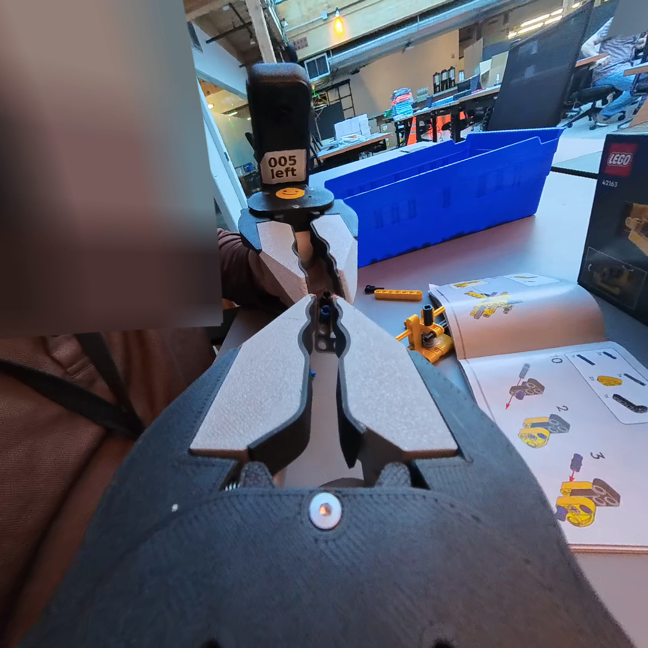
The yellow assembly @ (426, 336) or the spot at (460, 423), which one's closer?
The spot at (460, 423).

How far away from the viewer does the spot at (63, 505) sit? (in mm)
192 mm.

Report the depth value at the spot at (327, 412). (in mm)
215 mm.

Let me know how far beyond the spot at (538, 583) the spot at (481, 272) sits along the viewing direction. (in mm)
272 mm.

